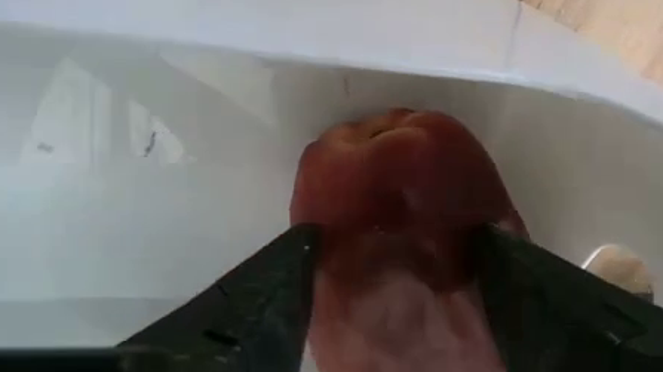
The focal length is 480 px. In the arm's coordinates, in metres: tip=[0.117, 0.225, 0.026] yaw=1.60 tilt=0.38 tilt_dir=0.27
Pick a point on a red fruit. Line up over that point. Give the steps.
Red fruit: at (401, 258)
Going straight down, the gripper lands at: (405, 250)
Error right in the picture ≈ -0.002 m
Error up in the picture ≈ 0.005 m
Picture right, in the arm's axes = (cos(yaw), sin(yaw)) = (cos(1.60), sin(1.60)) = (-0.029, 1.000)
Picture up, in the arm's axes = (-sin(yaw), cos(yaw)) = (-1.000, -0.029)
Move = error right · picture right + error up · picture up = -0.002 · (-0.029, 1.000) + 0.005 · (-1.000, -0.029) = (-0.005, -0.002) m
Target = tip + move = (0.117, 0.225) + (-0.005, -0.002) = (0.112, 0.223) m
Length of the move = √((-0.005)² + (-0.002)²) = 0.005 m
Lined up before moving (within 0.02 m)? 0.005 < 0.02, so yes
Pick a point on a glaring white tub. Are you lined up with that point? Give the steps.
Glaring white tub: at (113, 80)
Going straight down, the gripper lands at: (405, 250)
Error right in the picture ≈ -0.064 m
Error up in the picture ≈ 0.029 m
Picture right, in the arm's axes = (cos(yaw), sin(yaw)) = (cos(1.60), sin(1.60)) = (-0.029, 1.000)
Picture up, in the arm's axes = (-sin(yaw), cos(yaw)) = (-1.000, -0.029)
Move = error right · picture right + error up · picture up = -0.064 · (-0.029, 1.000) + 0.029 · (-1.000, -0.029) = (-0.027, -0.065) m
Target = tip + move = (0.117, 0.225) + (-0.027, -0.065) = (0.090, 0.160) m
Length of the move = √((-0.027)² + (-0.065)²) = 0.070 m
Lined up (within 0.02 m)? 0.070 ≥ 0.02, so no
